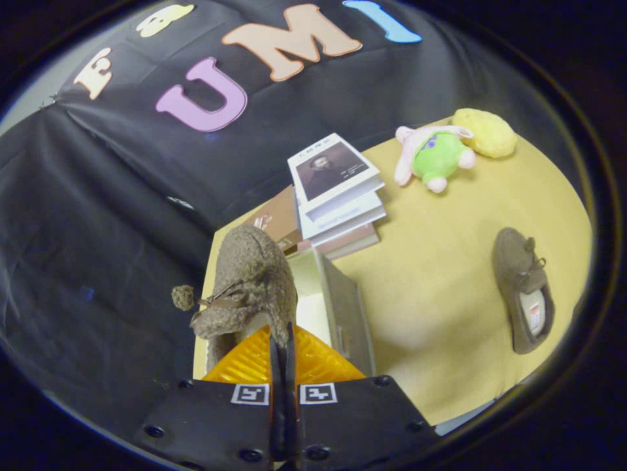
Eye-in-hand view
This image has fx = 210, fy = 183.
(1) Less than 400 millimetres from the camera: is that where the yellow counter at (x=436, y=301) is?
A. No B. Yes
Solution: B.
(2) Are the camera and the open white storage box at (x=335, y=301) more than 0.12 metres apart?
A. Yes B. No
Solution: A.
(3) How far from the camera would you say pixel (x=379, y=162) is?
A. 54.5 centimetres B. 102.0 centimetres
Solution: A.
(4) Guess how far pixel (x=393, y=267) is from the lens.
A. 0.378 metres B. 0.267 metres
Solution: A.
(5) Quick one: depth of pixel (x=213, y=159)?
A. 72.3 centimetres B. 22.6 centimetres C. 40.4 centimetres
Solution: A.
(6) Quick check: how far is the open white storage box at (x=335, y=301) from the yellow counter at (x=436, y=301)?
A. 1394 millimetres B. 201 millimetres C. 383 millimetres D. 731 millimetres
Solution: B.
